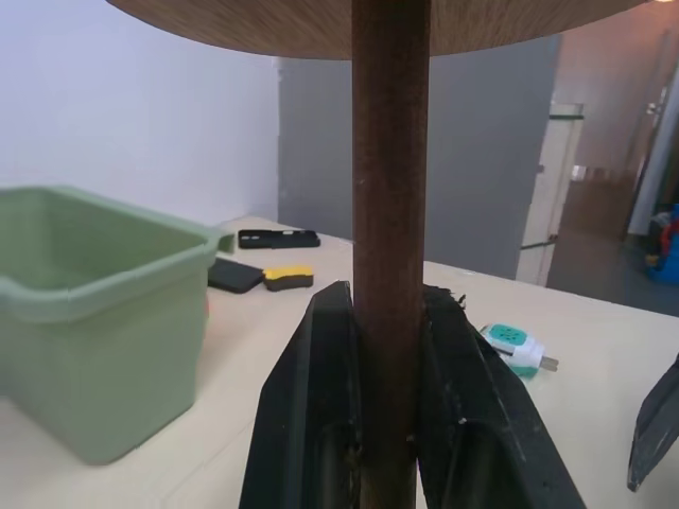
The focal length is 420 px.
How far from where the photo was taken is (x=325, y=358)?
0.208 feet

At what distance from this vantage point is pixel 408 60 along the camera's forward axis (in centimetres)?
6.7

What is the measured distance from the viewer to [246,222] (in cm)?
91.2

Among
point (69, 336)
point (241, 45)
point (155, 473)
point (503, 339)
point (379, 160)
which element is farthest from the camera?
point (503, 339)

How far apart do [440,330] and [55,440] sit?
1.215ft

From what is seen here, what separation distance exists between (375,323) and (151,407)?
0.311m

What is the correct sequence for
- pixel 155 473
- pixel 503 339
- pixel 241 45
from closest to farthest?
pixel 241 45, pixel 155 473, pixel 503 339

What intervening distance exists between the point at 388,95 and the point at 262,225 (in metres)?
0.855

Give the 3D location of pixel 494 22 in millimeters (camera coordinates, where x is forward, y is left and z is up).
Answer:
(97, -36, 55)

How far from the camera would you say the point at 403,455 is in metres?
0.074

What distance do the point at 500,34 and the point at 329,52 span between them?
0.046 meters

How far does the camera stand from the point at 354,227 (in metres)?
0.072

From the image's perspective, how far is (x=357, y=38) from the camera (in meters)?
0.070

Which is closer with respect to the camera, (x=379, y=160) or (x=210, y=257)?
(x=379, y=160)

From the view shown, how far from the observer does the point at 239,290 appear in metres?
0.581

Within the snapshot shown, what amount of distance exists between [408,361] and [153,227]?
1.114ft

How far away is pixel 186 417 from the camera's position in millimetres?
357

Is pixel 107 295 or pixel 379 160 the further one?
pixel 107 295

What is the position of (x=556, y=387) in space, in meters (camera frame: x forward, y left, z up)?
(0.425, -0.221, -0.133)

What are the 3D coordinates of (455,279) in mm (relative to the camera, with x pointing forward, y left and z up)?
(669, -185, -35)

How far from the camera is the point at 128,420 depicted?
305 millimetres

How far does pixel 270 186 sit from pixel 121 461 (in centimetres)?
78.5

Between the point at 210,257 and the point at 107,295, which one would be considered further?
the point at 210,257
